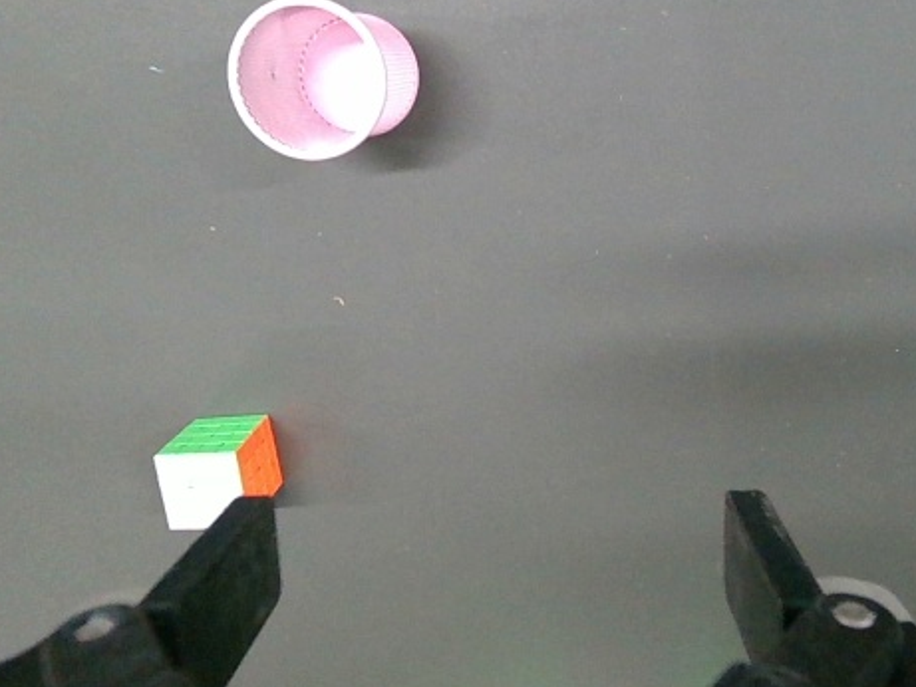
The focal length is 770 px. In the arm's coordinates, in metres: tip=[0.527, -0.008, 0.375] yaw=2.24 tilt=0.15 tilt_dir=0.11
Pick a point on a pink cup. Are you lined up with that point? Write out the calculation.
Pink cup: at (322, 74)
Spot straight below the gripper: (580, 228)
Gap right in the picture ~ -0.165 m
Gap up in the picture ~ 0.106 m
Picture right, in the arm's axes = (cos(yaw), sin(yaw)) = (cos(2.24), sin(2.24)) = (-0.620, 0.784)
Picture up, in the arm's axes = (-sin(yaw), cos(yaw)) = (-0.784, -0.620)
Move = gap right * picture right + gap up * picture up = -0.165 * (-0.620, 0.784) + 0.106 * (-0.784, -0.620) = (0.019, -0.195) m
Goal = tip + move = (0.527, -0.008) + (0.019, -0.195) = (0.546, -0.203) m
Length of the move = sqrt(0.019**2 + (-0.195)**2) = 0.196 m
Lined up (within 0.02 m)? 0.196 >= 0.02, so no
